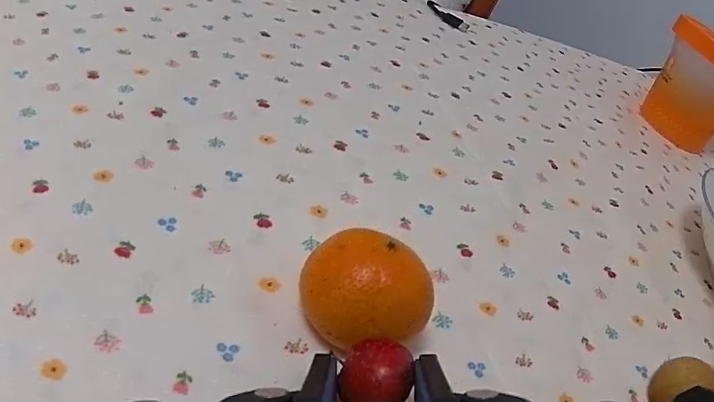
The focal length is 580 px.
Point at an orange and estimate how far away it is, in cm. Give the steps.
Pixel: (364, 286)
Edge pixels: (300, 297), (429, 276)
Size in pixels = sqrt((429 - 300)^2 + (297 - 276)^2) = 131 px
True size: about 4.1 cm
Distance from the camera = focal length * true size / size in pixels = 580 * 4.1 / 131 = 18.2 cm
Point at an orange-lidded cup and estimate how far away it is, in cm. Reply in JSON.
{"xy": [708, 73], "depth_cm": 43.3}
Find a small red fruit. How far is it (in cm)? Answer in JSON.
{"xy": [377, 373], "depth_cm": 14.7}
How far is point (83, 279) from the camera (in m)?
0.170
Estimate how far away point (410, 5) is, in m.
0.483
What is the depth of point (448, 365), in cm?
19.9
